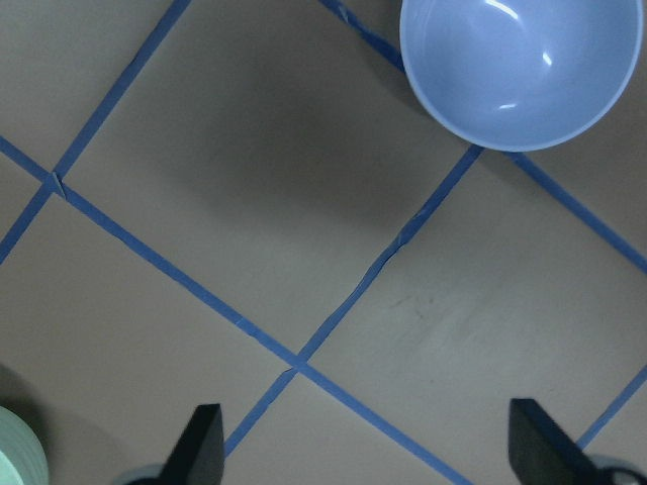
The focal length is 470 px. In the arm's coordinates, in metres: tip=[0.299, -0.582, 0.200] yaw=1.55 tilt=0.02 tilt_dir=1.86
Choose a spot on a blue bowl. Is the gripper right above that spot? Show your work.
Blue bowl: pixel (516, 75)
Spot straight below the gripper: (338, 292)
Offset right in the image ≈ 0.127 m
Offset up in the image ≈ 0.155 m
Image right, in the arm's axes = (cos(yaw), sin(yaw)) = (cos(1.55), sin(1.55)) = (0.021, 1.000)
Image up, in the arm's axes = (-sin(yaw), cos(yaw)) = (-1.000, 0.021)
Move = offset right × image right + offset up × image up = 0.127 × (0.021, 1.000) + 0.155 × (-1.000, 0.021) = (-0.152, 0.130) m
New position = tip + move = (0.299, -0.582) + (-0.152, 0.130) = (0.147, -0.452) m
Length of the move = √((-0.152)² + 0.130²) = 0.200 m
Lined up (within 0.02 m)? 0.200 ≥ 0.02, so no
